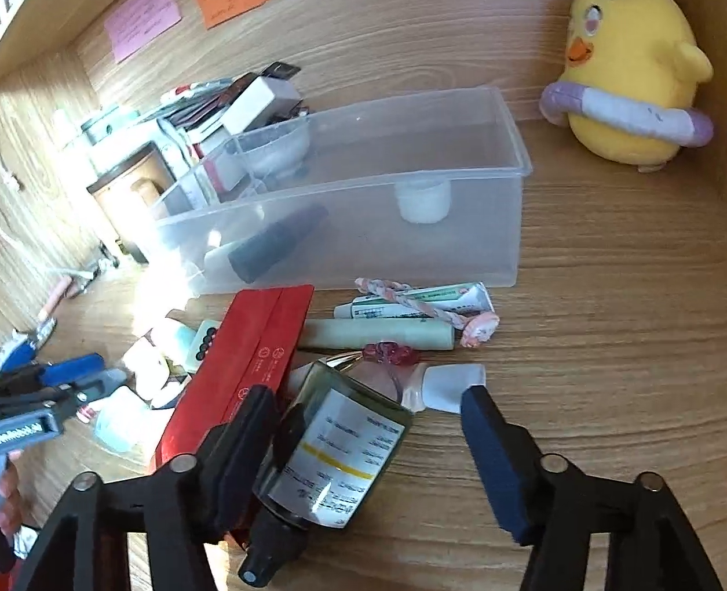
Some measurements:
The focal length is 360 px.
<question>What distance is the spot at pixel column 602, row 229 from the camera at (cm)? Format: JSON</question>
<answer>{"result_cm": 19.9}</answer>
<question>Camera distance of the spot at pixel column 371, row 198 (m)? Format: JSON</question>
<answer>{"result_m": 0.165}</answer>
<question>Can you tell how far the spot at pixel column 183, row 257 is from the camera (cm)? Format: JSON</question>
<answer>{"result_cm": 23.0}</answer>
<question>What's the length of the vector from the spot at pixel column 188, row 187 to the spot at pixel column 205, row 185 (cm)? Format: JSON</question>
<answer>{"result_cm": 2.3}</answer>
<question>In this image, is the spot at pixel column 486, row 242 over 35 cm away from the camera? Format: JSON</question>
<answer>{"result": false}</answer>
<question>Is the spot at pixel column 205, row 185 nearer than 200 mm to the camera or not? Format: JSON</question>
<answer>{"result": false}</answer>
